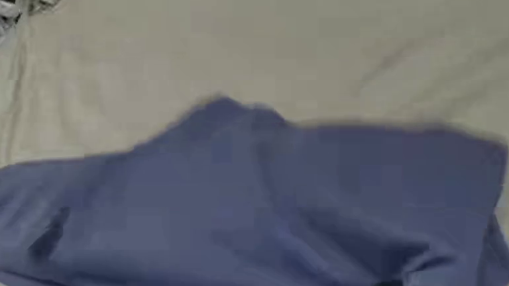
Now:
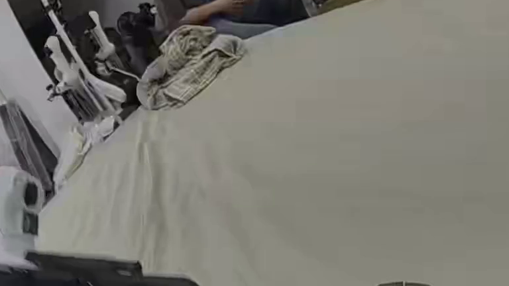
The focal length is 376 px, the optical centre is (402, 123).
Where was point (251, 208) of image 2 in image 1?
[74, 80]
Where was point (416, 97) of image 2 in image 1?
out of view
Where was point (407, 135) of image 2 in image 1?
[193, 1]
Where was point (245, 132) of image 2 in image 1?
[89, 19]
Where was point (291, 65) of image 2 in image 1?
out of view
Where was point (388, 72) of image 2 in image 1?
out of view
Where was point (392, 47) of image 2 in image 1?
out of view
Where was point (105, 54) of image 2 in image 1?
out of view
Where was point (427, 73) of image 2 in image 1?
out of view
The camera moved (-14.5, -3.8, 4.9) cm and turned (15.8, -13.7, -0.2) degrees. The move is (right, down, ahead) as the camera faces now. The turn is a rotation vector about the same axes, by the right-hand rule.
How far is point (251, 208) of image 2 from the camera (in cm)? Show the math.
Same point in image 1: (74, 80)
Lens distortion: too large to triangulate
Depth by eye ≈ 38.5 cm
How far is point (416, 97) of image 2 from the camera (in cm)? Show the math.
Same point in image 1: out of view, so can't triangulate
Depth by eye ≈ 44.9 cm
